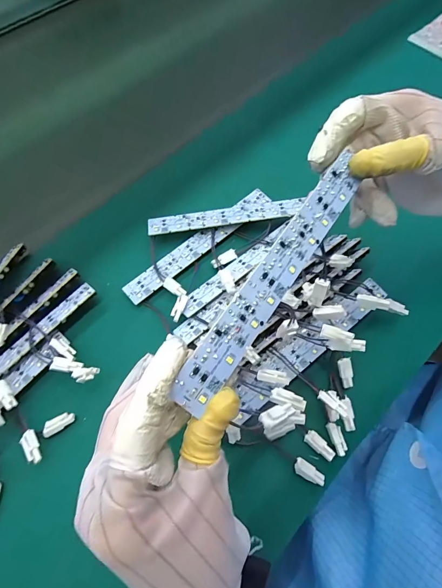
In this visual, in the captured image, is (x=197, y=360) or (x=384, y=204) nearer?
(x=197, y=360)

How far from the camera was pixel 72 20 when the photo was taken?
22.90 inches

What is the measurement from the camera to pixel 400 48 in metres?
0.521

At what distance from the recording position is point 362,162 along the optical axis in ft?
0.686

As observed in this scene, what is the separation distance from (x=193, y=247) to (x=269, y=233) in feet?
0.275

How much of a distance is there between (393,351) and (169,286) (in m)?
0.237

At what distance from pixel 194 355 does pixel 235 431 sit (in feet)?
0.424

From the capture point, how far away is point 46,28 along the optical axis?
0.573 meters

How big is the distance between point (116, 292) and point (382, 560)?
0.996 ft

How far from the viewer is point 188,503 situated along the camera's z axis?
0.147 m

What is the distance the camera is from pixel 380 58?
0.509 m

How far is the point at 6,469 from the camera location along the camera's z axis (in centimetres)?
28.0

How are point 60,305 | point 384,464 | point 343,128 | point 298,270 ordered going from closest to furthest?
1. point 298,270
2. point 343,128
3. point 384,464
4. point 60,305

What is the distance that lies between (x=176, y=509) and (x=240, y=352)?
0.251 ft

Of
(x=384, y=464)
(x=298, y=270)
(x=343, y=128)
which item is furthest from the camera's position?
(x=384, y=464)

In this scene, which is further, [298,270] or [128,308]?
[128,308]

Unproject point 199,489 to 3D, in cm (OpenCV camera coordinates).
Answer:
(-1.0, 9.0, 15.1)

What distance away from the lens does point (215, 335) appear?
0.168 m

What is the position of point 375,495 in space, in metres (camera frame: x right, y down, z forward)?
(0.115, 0.151, 0.246)

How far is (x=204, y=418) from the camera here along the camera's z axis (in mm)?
158

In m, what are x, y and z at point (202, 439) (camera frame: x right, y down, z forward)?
(-0.009, 0.070, 0.158)

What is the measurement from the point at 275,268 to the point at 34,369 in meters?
0.250

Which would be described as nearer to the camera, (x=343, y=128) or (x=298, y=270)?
(x=298, y=270)
